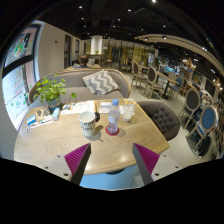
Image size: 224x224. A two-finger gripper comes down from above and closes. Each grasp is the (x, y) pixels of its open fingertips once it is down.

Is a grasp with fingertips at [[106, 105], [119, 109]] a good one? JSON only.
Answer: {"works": false, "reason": "slips"}

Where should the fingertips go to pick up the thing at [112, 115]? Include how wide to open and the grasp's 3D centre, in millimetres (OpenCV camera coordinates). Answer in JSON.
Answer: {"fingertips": [[107, 105], [122, 106]], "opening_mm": 72, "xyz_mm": [12, -28, 423]}

